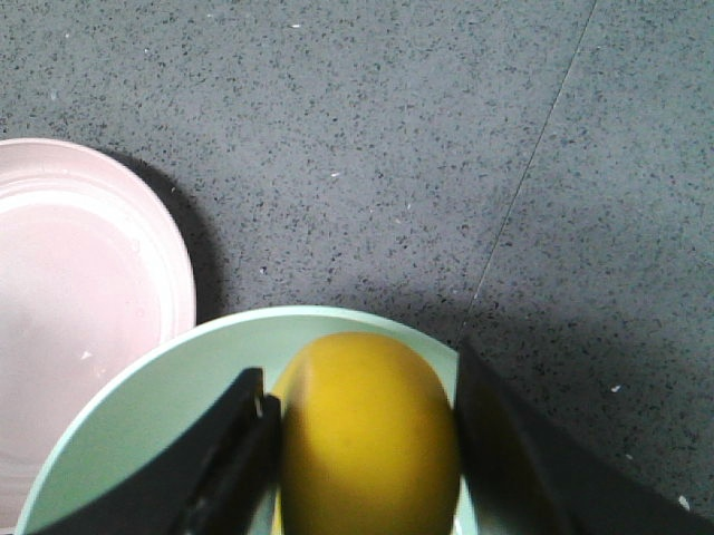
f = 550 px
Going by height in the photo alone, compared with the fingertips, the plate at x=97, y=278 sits higher.
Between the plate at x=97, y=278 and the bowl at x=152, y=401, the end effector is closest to the bowl.
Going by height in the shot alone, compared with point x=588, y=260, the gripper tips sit lower.
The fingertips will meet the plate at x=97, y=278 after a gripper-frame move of 0.144 m to the left, 0.047 m down and 0.179 m forward.
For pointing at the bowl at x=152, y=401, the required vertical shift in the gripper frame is down.
